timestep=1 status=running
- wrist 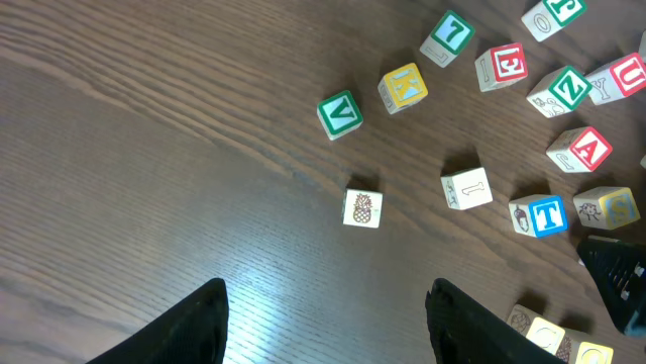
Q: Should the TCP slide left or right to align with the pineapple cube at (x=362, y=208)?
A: Right.
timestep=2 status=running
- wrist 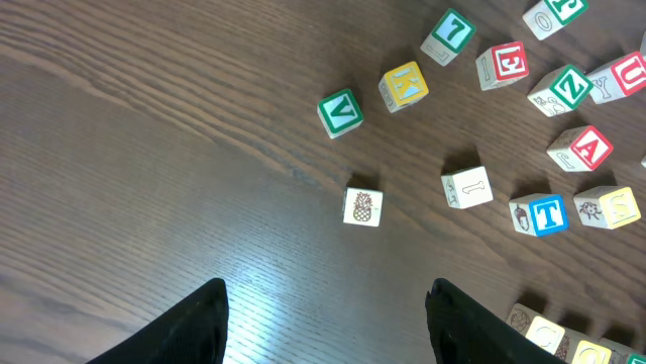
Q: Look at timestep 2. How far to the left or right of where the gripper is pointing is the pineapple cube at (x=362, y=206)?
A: Right by 32 millimeters.
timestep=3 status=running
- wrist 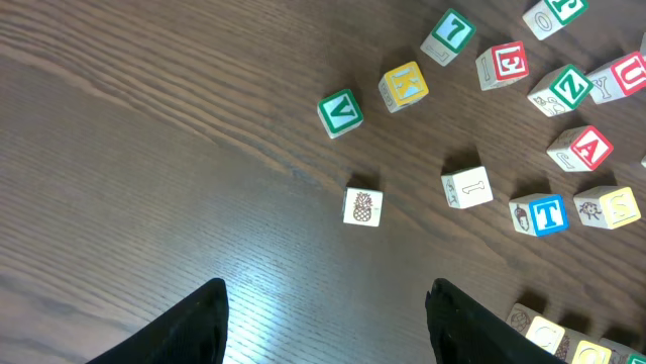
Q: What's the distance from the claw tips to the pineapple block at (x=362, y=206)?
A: About 184 millimeters.
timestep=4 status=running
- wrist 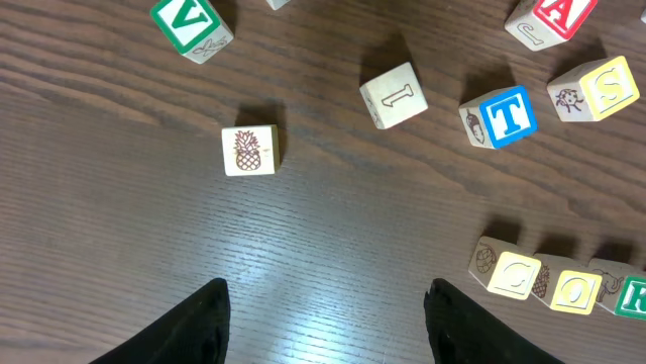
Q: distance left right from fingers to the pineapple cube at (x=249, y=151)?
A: Left by 45 millimeters.
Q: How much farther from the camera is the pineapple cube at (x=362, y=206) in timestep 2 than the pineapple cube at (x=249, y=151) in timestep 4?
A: 77 millimeters.
